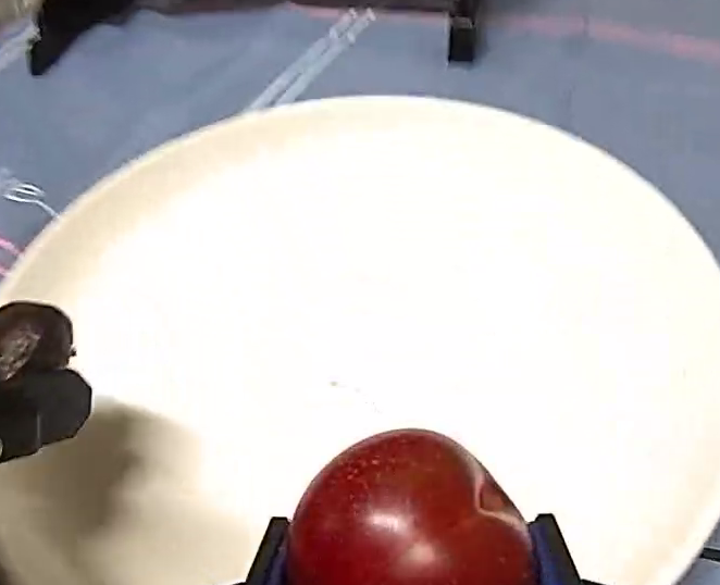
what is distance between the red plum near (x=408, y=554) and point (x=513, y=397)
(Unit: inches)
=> I get 5.0 inches.
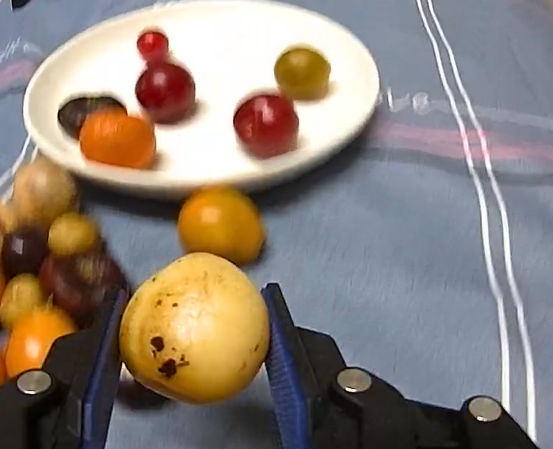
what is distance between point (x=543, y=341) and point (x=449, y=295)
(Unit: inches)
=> I get 2.3 inches.
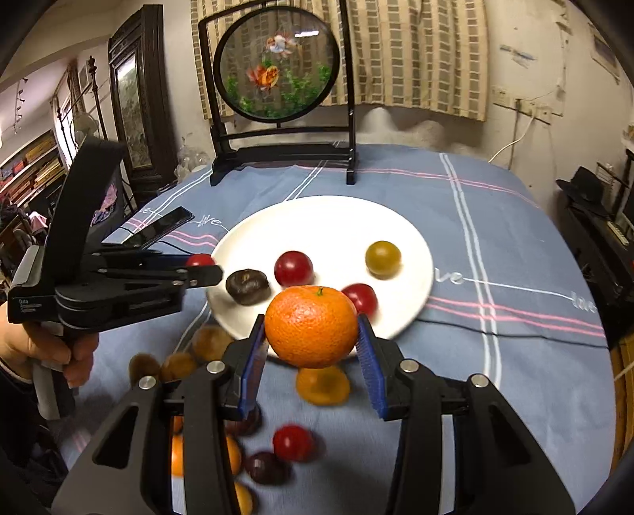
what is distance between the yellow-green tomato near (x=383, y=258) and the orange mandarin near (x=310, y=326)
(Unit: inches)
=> I get 6.8 inches.
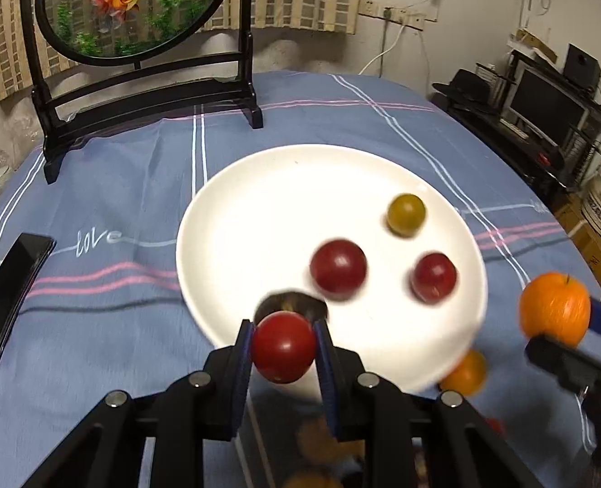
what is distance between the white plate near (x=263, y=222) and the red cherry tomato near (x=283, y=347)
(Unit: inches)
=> I get 6.3 inches.
